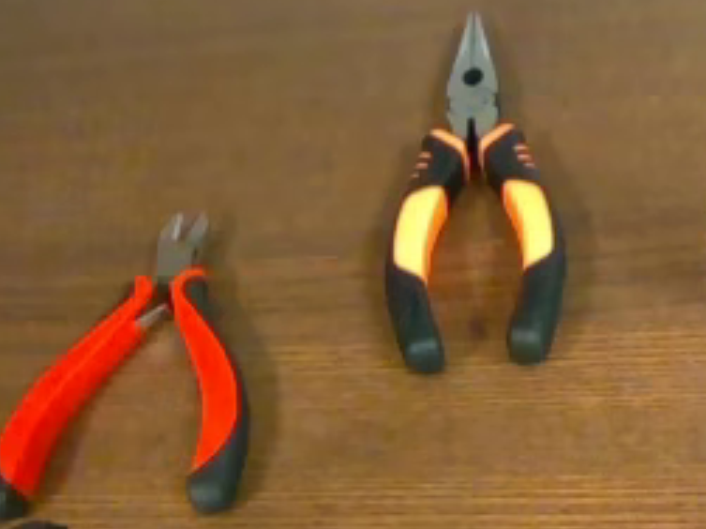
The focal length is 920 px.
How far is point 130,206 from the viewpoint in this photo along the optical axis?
0.344 metres

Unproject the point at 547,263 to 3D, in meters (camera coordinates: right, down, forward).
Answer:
(0.056, 0.000, 0.261)

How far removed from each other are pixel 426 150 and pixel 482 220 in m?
0.030

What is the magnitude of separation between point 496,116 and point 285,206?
7.9 centimetres

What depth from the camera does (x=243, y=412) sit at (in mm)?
263

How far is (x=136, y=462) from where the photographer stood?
0.889 ft

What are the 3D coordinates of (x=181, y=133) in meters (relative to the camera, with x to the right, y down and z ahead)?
(-0.064, -0.050, 0.367)

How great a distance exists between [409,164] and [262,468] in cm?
12.1

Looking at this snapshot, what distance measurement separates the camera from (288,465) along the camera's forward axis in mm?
258

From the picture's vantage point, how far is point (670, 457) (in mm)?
229

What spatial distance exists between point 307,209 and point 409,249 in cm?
5.8

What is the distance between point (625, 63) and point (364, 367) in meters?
0.158

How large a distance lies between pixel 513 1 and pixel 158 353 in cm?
20.2

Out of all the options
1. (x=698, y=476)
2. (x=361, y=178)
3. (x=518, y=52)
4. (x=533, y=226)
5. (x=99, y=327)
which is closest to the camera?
(x=698, y=476)

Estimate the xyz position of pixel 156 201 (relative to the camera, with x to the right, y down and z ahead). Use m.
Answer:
(-0.068, -0.023, 0.344)

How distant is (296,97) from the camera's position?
36.5cm

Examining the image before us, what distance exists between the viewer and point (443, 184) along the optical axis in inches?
11.49

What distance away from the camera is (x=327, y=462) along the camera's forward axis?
0.838 ft

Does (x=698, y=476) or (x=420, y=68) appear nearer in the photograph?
(x=698, y=476)

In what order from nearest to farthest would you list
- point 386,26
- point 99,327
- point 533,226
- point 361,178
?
point 533,226 → point 99,327 → point 361,178 → point 386,26

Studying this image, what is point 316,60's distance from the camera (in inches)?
14.89

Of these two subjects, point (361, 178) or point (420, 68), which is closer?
point (361, 178)

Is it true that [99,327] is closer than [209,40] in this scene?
Yes
